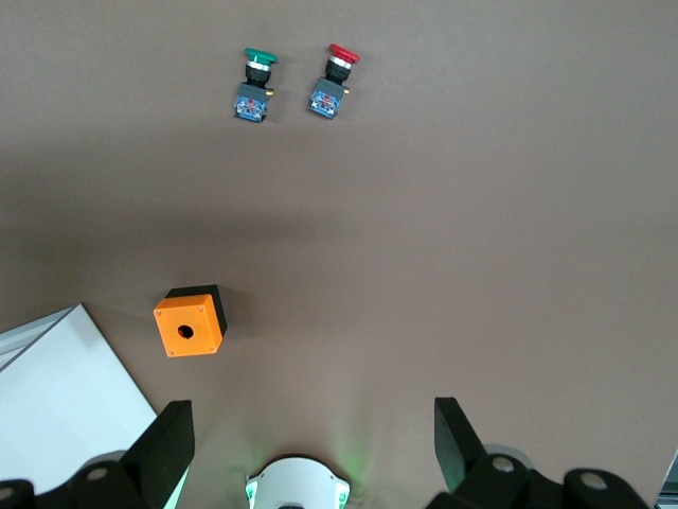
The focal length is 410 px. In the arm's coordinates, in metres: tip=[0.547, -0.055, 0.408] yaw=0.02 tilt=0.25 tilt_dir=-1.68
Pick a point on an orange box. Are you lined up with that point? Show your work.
Orange box: pixel (186, 318)
Spot straight below the gripper: (339, 188)
Offset right in the image ≈ -0.209 m
Offset up in the image ≈ -0.163 m
Image right, in the arm's axes = (cos(yaw), sin(yaw)) = (cos(0.02), sin(0.02)) = (1.000, 0.020)
Image up, in the arm's axes = (-sin(yaw), cos(yaw)) = (-0.020, 1.000)
Move = offset right × image right + offset up × image up = -0.209 × (1.000, 0.020) + (-0.163) × (-0.020, 1.000) = (-0.206, -0.167) m
Target = tip + move = (0.547, -0.055) + (-0.206, -0.167) = (0.341, -0.222) m
Length of the move = √((-0.206)² + (-0.167)²) = 0.265 m
Lined up (within 0.02 m)? 0.265 ≥ 0.02, so no
